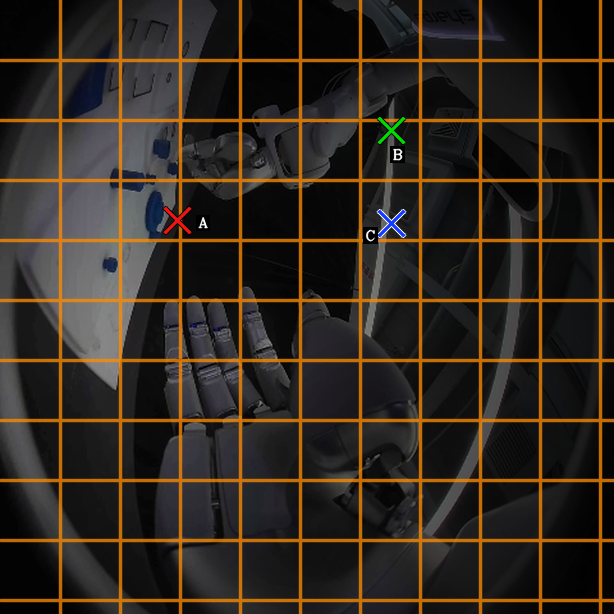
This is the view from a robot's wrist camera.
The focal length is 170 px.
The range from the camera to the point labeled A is 39 cm.
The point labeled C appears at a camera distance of 226 cm.
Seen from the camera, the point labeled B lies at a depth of 144 cm.
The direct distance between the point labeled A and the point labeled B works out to 228 cm.
